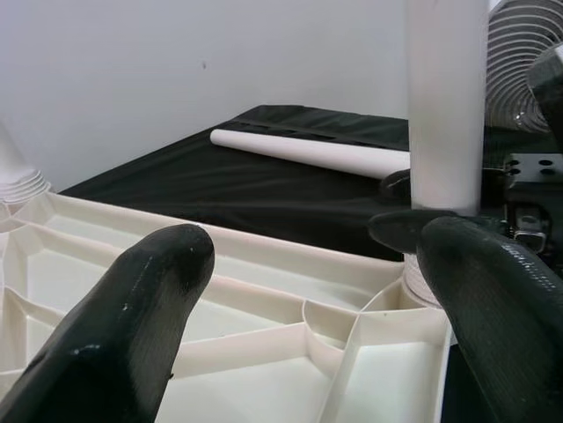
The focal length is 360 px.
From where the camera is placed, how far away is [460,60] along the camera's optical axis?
0.545ft

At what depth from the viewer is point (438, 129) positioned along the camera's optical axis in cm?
18.4

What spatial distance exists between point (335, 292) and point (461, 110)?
155 mm

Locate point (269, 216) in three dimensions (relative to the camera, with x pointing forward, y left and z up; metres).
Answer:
(0.389, 0.016, -0.009)

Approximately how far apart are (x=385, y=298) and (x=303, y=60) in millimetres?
683

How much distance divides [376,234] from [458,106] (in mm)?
83

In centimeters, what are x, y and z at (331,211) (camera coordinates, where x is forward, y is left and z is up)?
(38.2, -4.9, -0.4)

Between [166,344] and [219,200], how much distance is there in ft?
1.18

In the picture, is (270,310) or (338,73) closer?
(270,310)

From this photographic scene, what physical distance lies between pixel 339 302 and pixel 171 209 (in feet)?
0.76

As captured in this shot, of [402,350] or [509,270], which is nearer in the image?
[509,270]

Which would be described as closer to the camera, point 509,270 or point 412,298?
point 509,270

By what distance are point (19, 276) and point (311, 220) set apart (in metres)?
0.28

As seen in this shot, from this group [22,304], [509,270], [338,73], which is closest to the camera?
[509,270]

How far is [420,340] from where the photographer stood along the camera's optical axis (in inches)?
8.82

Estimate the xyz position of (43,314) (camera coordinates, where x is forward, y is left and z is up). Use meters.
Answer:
(0.290, 0.195, -0.086)

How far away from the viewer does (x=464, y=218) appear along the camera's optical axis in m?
0.19

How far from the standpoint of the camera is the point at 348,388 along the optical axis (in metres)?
0.21

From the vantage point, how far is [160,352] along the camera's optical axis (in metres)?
0.07

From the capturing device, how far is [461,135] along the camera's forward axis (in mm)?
182

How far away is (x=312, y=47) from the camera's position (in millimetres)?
810

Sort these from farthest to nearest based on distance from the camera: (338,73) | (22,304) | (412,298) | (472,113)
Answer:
(338,73)
(22,304)
(412,298)
(472,113)

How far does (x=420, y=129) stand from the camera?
189mm
